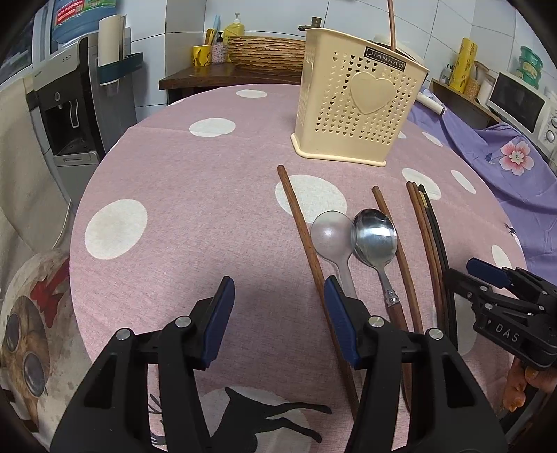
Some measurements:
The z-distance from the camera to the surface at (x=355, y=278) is 5.9 inches.
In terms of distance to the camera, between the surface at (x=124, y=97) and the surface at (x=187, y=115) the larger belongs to the surface at (x=124, y=97).
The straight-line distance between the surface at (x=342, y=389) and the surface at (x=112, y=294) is 6.5 inches.
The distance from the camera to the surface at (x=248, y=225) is 6.7 inches.
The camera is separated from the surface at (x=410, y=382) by 3.7 inches.
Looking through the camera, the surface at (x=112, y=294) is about 4.5 inches away.
